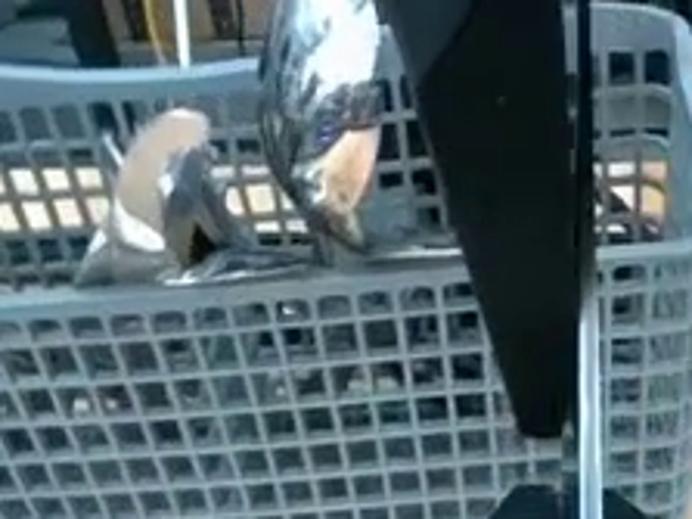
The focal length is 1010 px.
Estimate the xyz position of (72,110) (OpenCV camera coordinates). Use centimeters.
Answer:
(-8.7, -4.7, 34.2)

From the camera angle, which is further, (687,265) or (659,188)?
(659,188)

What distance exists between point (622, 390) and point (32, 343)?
0.553ft

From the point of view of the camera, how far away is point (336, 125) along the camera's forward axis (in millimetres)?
244

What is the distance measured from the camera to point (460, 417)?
296 millimetres

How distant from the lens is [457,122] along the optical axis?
0.078 metres

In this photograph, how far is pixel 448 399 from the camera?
0.290 metres

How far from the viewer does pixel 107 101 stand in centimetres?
33.9

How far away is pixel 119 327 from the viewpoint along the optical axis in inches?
11.16

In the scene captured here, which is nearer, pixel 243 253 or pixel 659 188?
pixel 243 253

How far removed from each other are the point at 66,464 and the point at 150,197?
10.4 cm

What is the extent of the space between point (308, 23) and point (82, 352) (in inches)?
4.37

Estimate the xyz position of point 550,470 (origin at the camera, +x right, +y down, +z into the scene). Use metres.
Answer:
(0.064, 0.066, 0.305)

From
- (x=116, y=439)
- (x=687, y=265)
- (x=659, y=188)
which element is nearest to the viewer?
(x=687, y=265)

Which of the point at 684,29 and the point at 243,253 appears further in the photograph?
the point at 684,29

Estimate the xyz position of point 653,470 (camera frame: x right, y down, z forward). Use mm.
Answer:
(97, 66, 305)

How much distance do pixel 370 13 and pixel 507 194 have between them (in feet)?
0.584

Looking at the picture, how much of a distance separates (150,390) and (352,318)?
0.065 metres

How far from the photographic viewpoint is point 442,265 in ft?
0.869

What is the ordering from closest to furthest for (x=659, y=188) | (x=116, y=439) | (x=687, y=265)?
(x=687, y=265) → (x=116, y=439) → (x=659, y=188)

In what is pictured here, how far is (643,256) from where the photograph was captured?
26.5cm

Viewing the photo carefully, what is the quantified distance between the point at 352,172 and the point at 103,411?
110mm

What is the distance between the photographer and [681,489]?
1.030 feet
